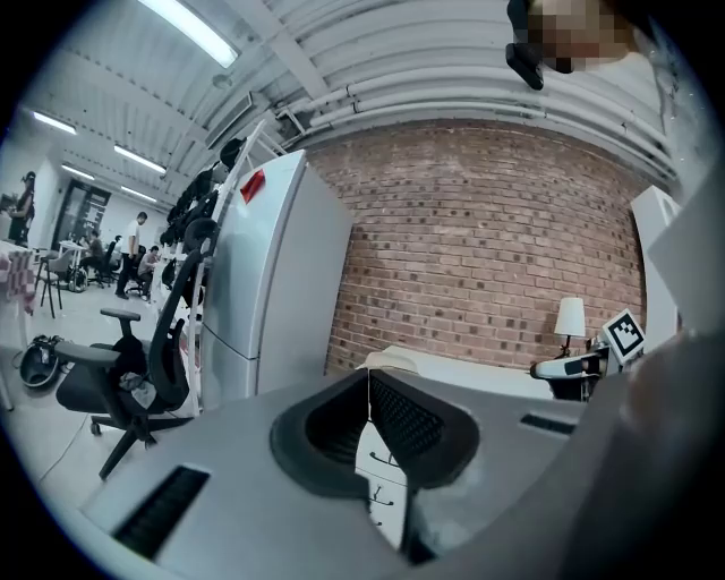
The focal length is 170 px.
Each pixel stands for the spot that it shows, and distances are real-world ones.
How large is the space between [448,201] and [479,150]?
53.1cm

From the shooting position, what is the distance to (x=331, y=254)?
35.24 inches

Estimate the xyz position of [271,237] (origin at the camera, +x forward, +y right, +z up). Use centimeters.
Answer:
(53.8, -32.2, 17.6)

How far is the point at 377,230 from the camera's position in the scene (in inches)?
41.65

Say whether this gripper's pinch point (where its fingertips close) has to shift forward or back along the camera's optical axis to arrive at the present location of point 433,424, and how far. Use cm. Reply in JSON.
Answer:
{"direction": "back", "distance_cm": 6.1}

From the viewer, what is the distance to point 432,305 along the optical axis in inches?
34.52

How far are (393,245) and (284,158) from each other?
28.72 inches

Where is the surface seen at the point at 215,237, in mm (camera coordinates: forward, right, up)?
(705, -770, 263)

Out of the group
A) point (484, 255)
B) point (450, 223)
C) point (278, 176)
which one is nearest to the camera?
point (278, 176)

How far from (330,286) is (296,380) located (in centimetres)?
52.0

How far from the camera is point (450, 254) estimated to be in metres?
0.876

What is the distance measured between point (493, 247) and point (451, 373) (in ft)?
2.273

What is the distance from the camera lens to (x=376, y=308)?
3.239ft

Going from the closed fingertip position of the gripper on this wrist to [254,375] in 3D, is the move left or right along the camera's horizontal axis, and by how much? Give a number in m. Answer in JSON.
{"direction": "left", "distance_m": 0.413}

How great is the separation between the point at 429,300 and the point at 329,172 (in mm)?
1331

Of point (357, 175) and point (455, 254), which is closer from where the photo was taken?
point (455, 254)

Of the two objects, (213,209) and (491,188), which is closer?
(213,209)

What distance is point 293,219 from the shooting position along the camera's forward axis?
625mm

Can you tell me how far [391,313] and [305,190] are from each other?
0.751 meters

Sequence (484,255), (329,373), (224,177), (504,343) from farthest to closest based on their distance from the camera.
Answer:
(224,177), (329,373), (484,255), (504,343)

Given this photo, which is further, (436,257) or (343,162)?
(343,162)

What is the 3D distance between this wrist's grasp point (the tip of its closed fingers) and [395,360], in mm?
447

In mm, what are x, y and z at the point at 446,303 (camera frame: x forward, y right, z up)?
(850, 436, -80)

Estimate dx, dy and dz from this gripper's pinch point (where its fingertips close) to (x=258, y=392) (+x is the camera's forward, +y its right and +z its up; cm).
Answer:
(43.8, -42.2, -35.8)

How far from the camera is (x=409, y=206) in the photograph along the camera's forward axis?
100.3 centimetres

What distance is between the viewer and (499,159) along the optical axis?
2.655 feet

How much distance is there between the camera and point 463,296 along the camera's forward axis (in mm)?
821
